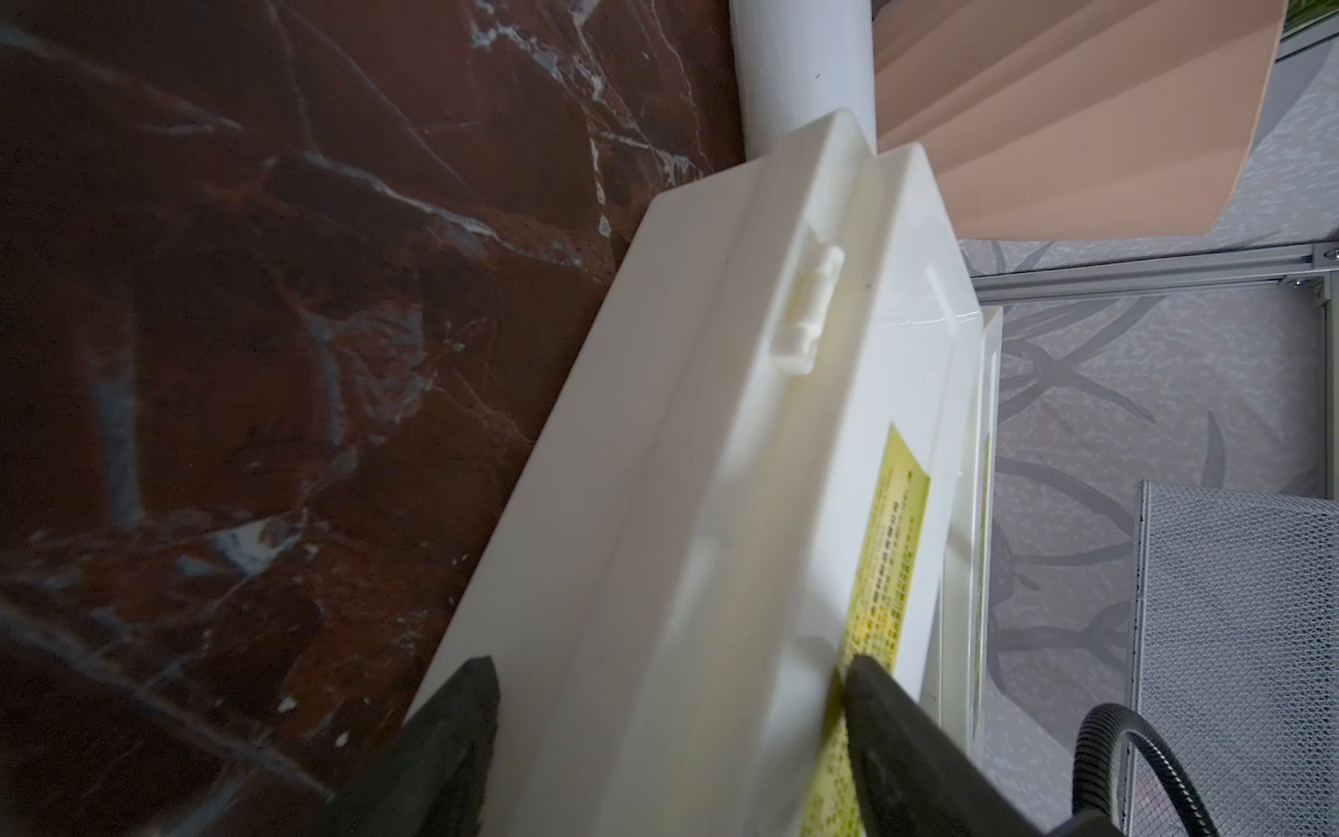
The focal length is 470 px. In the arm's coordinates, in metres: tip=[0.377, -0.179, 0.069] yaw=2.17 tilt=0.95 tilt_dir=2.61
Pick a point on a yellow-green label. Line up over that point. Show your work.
Yellow-green label: pixel (881, 591)
Spot straight below the gripper: (667, 681)
Error right in the picture ~ 0.039 m
Error up in the picture ~ 0.012 m
Picture right, in the arm's axes = (cos(yaw), sin(yaw)) = (cos(2.17), sin(2.17)) = (-0.564, 0.826)
Picture up, in the arm's axes = (-sin(yaw), cos(yaw)) = (-0.826, -0.564)
Move = error right * picture right + error up * picture up = 0.039 * (-0.564, 0.826) + 0.012 * (-0.826, -0.564) = (-0.032, 0.025) m
Target = tip + move = (0.377, -0.179) + (-0.032, 0.025) = (0.345, -0.154) m
Distance to move = sqrt((-0.032)**2 + 0.025**2) = 0.041 m
Lined up to begin with (within 0.02 m)? 0.041 >= 0.02, so no
